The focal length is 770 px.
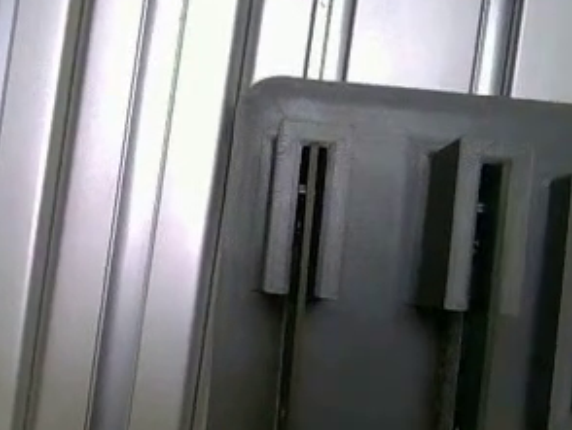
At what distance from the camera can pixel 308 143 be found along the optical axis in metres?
0.17

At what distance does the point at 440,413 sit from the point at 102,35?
12.1 cm

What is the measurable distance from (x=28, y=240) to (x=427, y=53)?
107mm

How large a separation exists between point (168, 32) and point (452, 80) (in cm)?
7.0

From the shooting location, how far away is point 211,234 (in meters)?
0.19

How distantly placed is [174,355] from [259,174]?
48mm

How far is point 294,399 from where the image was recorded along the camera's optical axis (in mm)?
176

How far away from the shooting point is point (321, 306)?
0.18 metres

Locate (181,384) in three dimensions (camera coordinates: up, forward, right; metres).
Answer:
(-0.041, 0.181, -0.025)

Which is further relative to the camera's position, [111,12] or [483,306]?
[111,12]

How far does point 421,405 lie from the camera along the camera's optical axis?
7.09 inches

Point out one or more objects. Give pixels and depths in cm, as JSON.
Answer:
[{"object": "ram", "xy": [290, 362], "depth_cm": 17.4}, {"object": "grey holder", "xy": [370, 421], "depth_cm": 17.9}]

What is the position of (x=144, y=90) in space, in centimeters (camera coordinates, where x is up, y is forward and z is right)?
(3.0, 18.9, -3.5)

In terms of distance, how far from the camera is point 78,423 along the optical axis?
178mm

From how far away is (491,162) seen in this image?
0.17 metres

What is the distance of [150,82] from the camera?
0.620 feet
